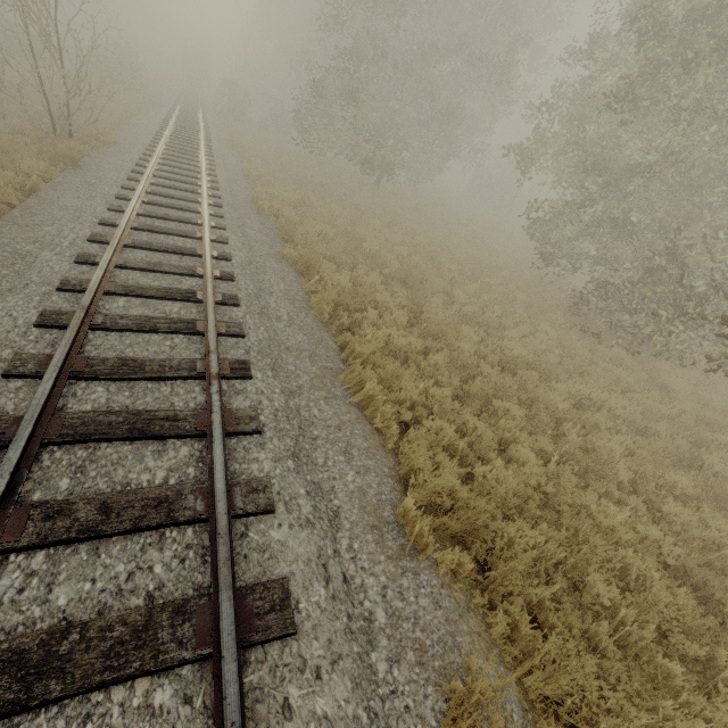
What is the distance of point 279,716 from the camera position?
230 centimetres

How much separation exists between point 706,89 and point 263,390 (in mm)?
12582

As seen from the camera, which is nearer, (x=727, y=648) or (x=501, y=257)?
(x=727, y=648)

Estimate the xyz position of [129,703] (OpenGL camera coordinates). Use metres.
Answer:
(-1.40, -2.02, -2.17)

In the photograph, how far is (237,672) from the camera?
2234 mm

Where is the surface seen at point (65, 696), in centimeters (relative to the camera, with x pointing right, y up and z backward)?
(-171, -190, -208)

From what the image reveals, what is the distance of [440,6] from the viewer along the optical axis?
59.4ft

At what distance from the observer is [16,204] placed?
8.07m

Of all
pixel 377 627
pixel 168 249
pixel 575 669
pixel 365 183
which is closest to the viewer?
pixel 377 627

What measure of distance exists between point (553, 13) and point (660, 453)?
97.6 ft

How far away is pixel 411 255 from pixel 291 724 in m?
13.2

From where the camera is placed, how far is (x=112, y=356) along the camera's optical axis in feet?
14.6

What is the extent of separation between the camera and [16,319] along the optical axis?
4.55 meters

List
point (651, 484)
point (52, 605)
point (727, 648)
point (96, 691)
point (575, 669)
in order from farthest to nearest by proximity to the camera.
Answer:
point (651, 484), point (727, 648), point (575, 669), point (52, 605), point (96, 691)

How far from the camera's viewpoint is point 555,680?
10.8ft

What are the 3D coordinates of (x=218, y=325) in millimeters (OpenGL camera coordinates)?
(-2205, 579, -5535)

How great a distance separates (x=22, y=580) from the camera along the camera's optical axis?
8.17ft

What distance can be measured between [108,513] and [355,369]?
3.53 metres

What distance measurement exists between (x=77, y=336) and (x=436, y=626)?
5.06 meters

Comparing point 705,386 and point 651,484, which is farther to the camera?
point 705,386

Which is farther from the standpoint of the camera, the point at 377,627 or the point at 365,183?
the point at 365,183

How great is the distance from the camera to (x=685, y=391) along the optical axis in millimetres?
9656

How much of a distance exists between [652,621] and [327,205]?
16.7 m
